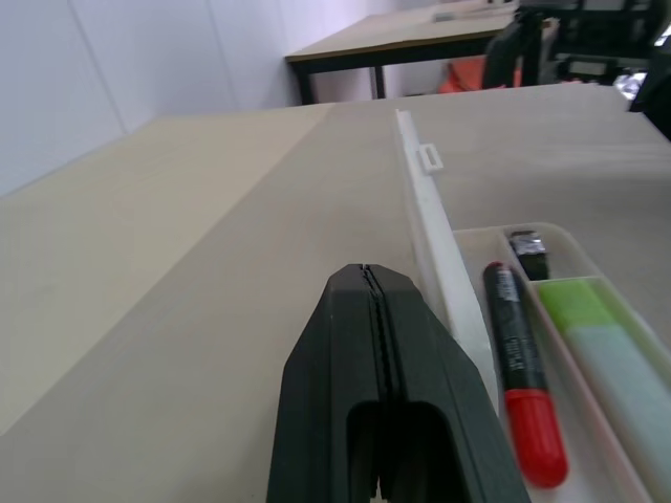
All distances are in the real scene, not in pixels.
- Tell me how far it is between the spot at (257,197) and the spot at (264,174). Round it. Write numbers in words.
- six centimetres
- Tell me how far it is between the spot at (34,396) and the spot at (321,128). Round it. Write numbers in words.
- forty-seven centimetres
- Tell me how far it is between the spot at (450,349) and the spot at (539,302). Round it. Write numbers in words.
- seventeen centimetres
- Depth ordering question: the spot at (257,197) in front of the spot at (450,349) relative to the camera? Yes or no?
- no
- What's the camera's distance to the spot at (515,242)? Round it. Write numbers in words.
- twenty-five centimetres
